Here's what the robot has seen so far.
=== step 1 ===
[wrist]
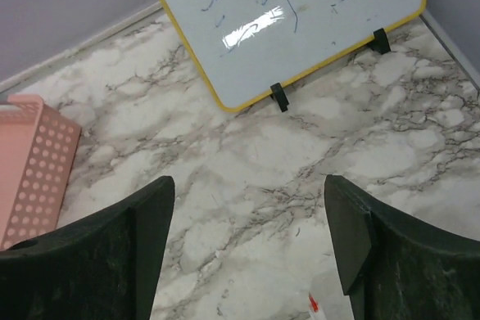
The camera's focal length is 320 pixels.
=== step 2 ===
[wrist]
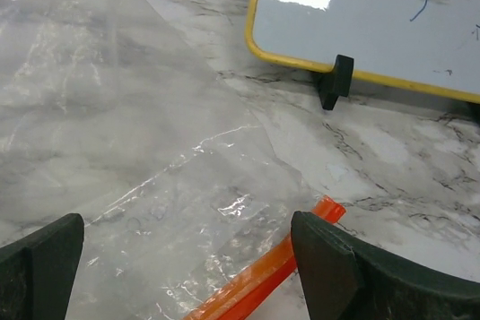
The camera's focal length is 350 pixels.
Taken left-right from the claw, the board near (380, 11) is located 0.153 m right.
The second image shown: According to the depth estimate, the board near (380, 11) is 0.280 m from the camera.
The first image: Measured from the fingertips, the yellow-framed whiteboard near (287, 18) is 0.304 m away.
